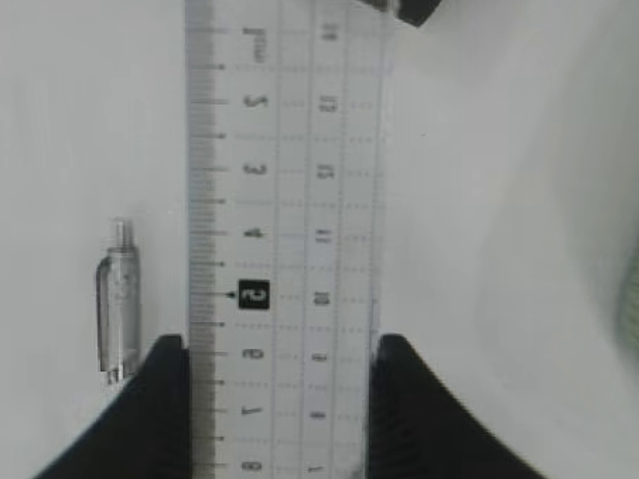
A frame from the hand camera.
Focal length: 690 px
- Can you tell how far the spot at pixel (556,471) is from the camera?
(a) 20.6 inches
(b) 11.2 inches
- b
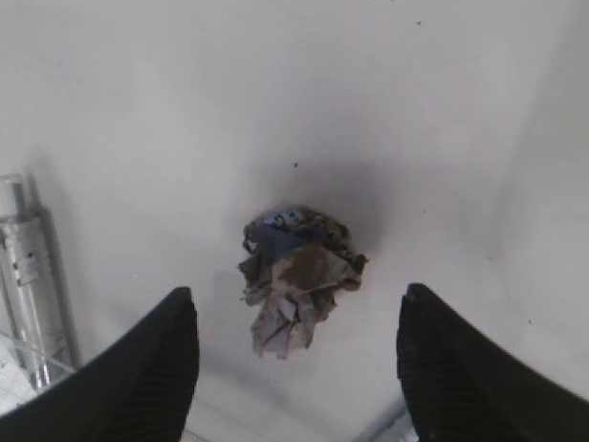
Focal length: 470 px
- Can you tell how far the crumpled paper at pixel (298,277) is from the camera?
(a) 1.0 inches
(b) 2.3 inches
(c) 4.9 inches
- c
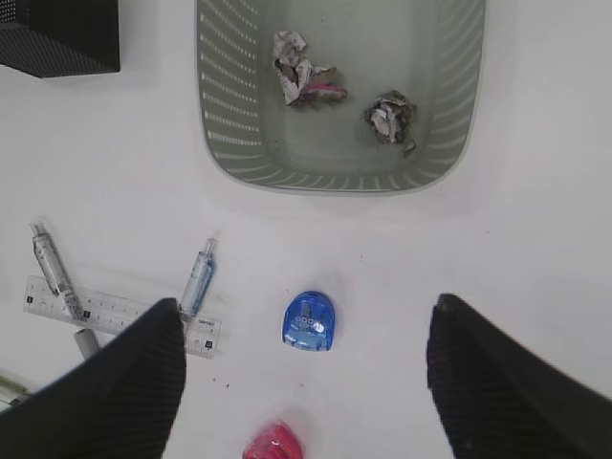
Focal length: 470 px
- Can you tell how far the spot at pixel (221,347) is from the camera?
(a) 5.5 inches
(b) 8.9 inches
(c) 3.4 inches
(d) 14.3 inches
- d
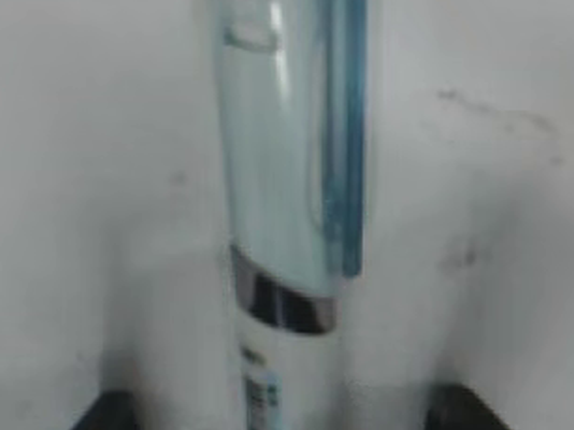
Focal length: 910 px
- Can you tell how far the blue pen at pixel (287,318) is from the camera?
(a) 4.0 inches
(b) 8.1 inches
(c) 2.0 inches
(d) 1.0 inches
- a
